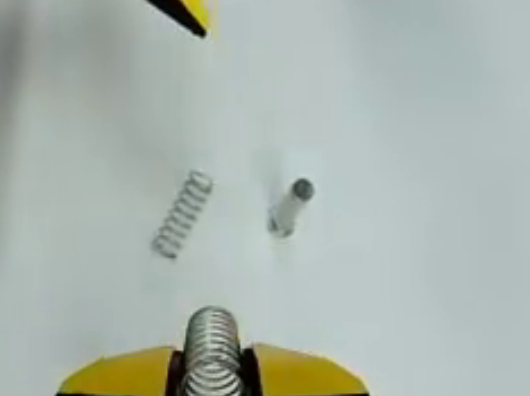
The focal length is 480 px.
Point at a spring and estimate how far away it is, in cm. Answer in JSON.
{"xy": [193, 193], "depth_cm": 28.5}
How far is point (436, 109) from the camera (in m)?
0.321
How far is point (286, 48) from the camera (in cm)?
34.1
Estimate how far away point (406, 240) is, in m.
0.274
